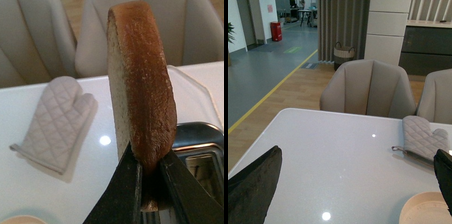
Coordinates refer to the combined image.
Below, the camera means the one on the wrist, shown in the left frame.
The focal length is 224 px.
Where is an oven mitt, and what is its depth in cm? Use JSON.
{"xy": [56, 122], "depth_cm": 58.9}
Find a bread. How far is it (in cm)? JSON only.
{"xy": [143, 78], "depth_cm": 8.4}
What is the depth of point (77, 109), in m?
0.606
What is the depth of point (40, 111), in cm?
61.6
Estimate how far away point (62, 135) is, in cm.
56.1
